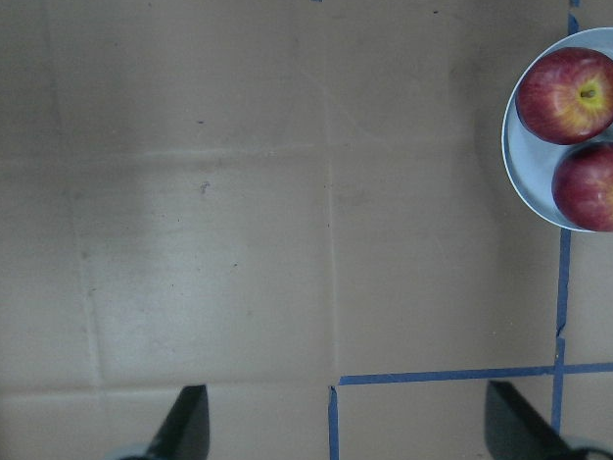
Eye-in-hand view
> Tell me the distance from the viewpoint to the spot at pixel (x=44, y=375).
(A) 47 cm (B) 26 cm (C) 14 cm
A
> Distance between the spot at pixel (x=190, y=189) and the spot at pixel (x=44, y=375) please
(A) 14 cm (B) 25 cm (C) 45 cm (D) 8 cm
B
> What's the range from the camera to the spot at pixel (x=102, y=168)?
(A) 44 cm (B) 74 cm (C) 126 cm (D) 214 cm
A
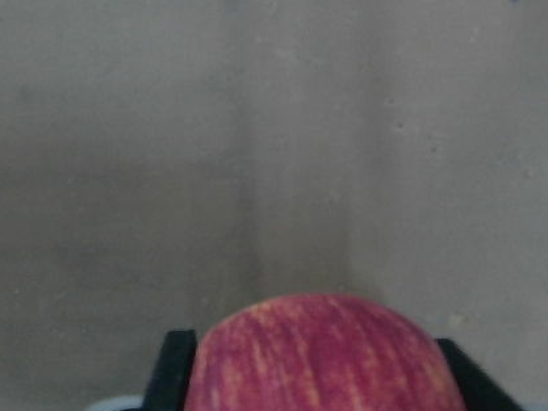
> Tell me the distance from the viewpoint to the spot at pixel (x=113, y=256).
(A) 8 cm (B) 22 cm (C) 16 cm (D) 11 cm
C
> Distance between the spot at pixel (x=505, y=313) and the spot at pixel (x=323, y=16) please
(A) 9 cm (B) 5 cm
A
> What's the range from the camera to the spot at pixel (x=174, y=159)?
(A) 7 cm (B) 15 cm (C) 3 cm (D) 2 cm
B
